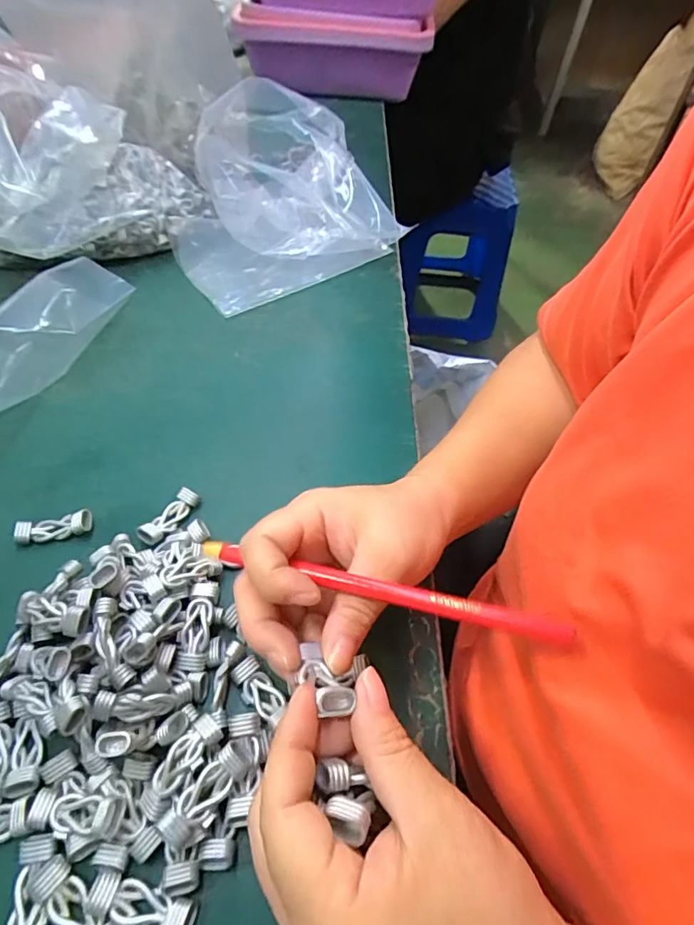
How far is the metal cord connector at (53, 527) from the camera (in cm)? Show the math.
Edges: (13, 537), (93, 522)
Physical size ≈ 5.3 cm
Size in the image = √((93 - 13)² + (537 - 522)²) = 81 px
Focal length ≈ 500 px
Distance = focal length · physical size / size in the image = 500 · 5.3 / 81 = 32.7 cm
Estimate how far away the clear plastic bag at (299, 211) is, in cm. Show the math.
Edges: (238, 82), (347, 273)
Physical size ≈ 22.6 cm
Size in the image = √((347 - 238)² + (273 - 82)²) = 220 px
Distance = focal length · physical size / size in the image = 500 · 22.6 / 220 = 51.4 cm
